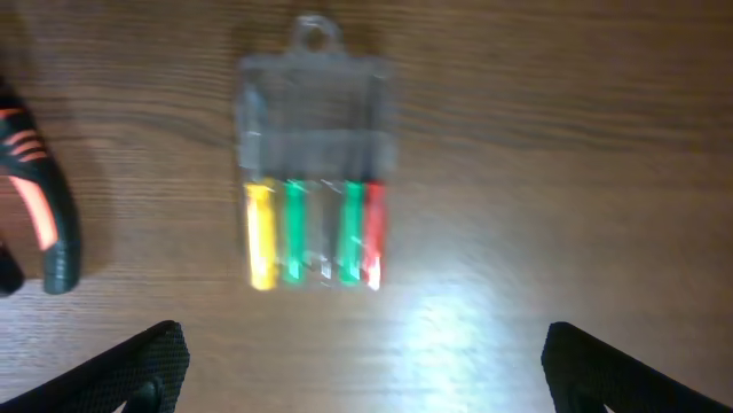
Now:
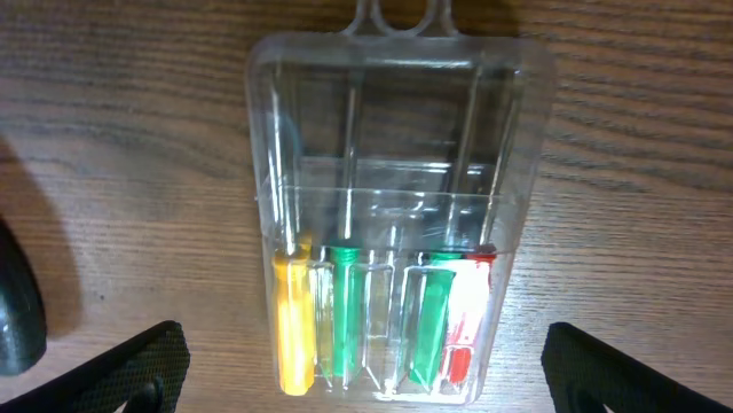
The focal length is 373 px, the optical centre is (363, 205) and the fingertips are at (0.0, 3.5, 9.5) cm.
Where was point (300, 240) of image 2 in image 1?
[265, 175]
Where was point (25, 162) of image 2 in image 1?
[88, 139]
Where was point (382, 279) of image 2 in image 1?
[317, 200]
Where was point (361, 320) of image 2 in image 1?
[305, 227]
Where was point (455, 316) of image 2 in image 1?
[363, 223]
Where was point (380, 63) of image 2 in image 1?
[307, 71]
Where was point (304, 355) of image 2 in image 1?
[267, 253]
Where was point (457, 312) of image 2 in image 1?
[364, 221]
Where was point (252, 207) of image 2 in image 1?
[233, 166]
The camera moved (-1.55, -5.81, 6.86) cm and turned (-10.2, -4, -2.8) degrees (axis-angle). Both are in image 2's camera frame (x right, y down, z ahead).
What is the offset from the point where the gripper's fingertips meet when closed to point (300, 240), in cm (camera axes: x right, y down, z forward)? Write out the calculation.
Same point in image 1: (265, 175)
Lens distortion: small
Without the rotation = (265, 175) rotated by (10.2, 4, 2.8) degrees = (293, 103)
Parallax in y = 103 − 240 = -137 px
Pixels from centre = 103 − 205 = -102 px
Depth = (focal length × move down − pixels from centre × move ahead) / parallax = (373 × (-5.81) − (-102) × 6.86) / (-137) = (-2167.13 − (-699.72)) / (-137) = -1467.41 / (-137) = 10.7 cm
Right of the camera = (x − centre x) × depth / focal length = (300 − 363) × 10.7 / 373 = -1.8 cm
Down from the camera = (y − centre y) × depth / focal length = (240 − 205) × 10.7 / 373 = 1.0 cm
From the fingertips = (right, down, depth) − fingertips = (-1.8, 1.0, 10.7) − (0.0, 3.5, 9.5) = (-1.8, -2.5, 1.2) cm
Would the fingertips close on that exact spot? no
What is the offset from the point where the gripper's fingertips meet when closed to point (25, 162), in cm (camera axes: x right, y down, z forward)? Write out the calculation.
Same point in image 1: (88, 139)
Lens distortion: small
Without the rotation = (88, 139) rotated by (10.2, 4, 2.8) degrees = (119, 59)
Parallax in y = 59 − 162 = -103 px
Pixels from centre = 59 − 205 = -146 px
Depth = (focal length × move down − pixels from centre × move ahead) / parallax = (373 × (-5.81) − (-146) × 6.86) / (-103) = (-2167.13 − (-1001.56)) / (-103) = -1165.57 / (-103) = 11.3 cm
Right of the camera ≈ -10.4 cm
Down from the camera ≈ -1.3 cm
From the fingertips = (right, down, depth) − fingertips = (-10.4, -1.3, 11.3) − (0.0, 3.5, 9.5) = (-10.4, -4.8, 1.8) cm
Would the fingertips close on that exact spot? no
